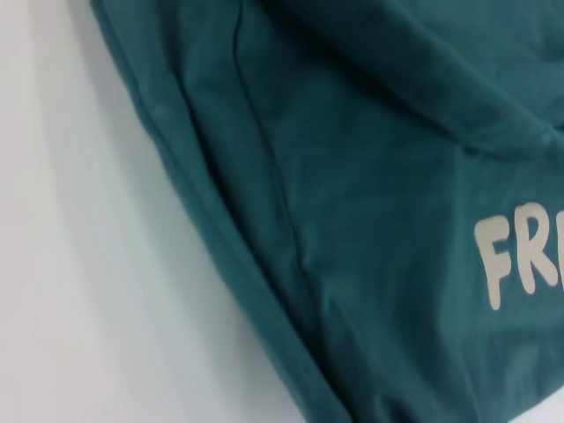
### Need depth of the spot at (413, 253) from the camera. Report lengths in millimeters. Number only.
279

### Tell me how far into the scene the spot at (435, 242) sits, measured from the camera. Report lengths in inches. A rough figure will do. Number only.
11

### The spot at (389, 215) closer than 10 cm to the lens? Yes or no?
no

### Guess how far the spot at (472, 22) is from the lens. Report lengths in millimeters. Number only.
314

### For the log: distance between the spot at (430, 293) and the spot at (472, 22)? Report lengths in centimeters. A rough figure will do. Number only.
16

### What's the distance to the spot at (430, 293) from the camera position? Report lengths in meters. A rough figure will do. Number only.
0.27

